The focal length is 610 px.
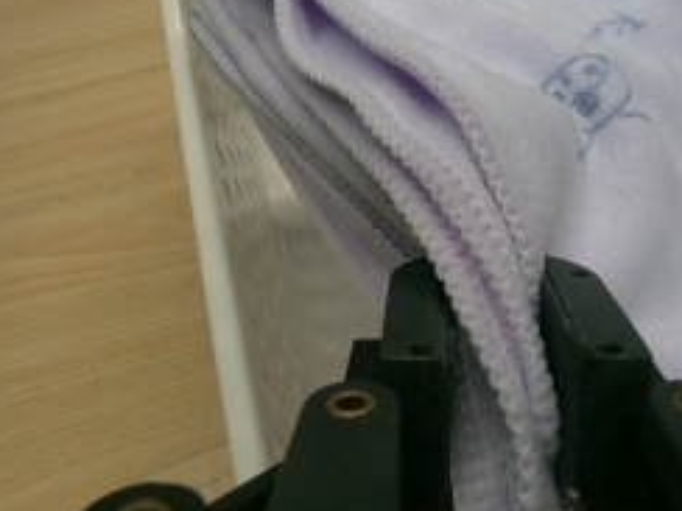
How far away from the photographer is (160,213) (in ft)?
0.878

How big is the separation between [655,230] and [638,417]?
7.1 cm

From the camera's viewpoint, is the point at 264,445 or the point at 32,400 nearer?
the point at 264,445

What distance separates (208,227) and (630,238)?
0.096m

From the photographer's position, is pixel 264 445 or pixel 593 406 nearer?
pixel 593 406

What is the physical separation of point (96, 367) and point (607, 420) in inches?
7.79

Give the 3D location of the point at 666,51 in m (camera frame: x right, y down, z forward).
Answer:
(0.089, -0.056, 0.156)

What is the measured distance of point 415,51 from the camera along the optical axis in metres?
0.118

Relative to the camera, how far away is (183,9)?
0.207 metres

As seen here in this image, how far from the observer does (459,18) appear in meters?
0.149

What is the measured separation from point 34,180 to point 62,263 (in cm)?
5.4

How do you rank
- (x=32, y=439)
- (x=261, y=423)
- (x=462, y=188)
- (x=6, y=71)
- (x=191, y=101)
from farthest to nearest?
(x=6, y=71) > (x=32, y=439) > (x=191, y=101) > (x=261, y=423) > (x=462, y=188)

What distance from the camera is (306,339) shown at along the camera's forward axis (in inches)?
8.47

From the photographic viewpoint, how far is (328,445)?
65mm

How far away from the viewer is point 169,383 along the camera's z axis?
0.724 ft

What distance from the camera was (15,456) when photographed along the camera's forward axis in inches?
8.45

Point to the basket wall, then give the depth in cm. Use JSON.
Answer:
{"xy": [202, 219], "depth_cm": 14.9}

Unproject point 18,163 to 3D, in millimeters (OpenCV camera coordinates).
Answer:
(-144, -41, 299)
